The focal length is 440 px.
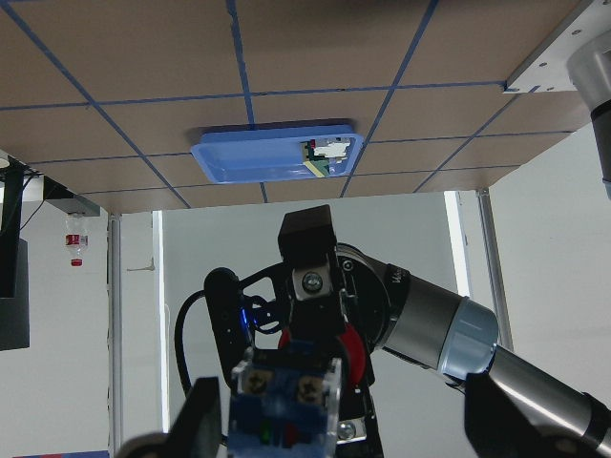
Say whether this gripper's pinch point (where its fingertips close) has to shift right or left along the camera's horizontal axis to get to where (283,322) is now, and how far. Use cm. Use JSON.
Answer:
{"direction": "left", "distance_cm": 2.9}

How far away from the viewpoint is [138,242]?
248.7cm

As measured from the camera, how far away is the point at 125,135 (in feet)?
2.685

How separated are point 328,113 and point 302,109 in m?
0.053

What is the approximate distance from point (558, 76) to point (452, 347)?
0.544m

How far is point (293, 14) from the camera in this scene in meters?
0.527

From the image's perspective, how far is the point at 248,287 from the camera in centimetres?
34.4

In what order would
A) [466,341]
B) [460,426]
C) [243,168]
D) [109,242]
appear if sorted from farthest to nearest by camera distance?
[109,242] > [243,168] > [466,341] > [460,426]

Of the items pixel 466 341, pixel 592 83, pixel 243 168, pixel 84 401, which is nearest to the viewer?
pixel 466 341

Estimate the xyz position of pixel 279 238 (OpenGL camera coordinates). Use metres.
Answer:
(-0.013, -0.004, -0.212)

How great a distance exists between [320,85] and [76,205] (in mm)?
912

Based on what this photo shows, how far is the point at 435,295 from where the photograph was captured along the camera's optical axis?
417 mm

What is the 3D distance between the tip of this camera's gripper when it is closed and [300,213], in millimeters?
105

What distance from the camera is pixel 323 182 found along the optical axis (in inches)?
48.34

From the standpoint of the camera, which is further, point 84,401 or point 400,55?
point 84,401

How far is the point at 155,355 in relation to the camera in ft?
7.892

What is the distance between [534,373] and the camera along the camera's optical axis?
52.3cm

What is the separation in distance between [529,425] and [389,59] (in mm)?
611

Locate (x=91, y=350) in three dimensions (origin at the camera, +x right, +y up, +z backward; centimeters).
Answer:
(-116.4, -65.5, -238.6)

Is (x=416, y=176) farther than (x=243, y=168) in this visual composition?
Yes

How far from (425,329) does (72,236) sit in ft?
4.107

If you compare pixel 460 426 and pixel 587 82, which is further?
pixel 587 82

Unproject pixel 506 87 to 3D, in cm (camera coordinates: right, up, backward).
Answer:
(33.6, 24.0, -75.0)

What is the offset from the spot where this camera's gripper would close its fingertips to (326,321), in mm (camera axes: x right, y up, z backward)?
(-4, 19, -26)

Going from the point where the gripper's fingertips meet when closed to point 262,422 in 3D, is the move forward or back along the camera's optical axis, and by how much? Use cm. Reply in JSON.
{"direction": "back", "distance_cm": 3.9}

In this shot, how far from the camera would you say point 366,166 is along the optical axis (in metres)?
1.124

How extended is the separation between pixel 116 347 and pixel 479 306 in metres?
1.147
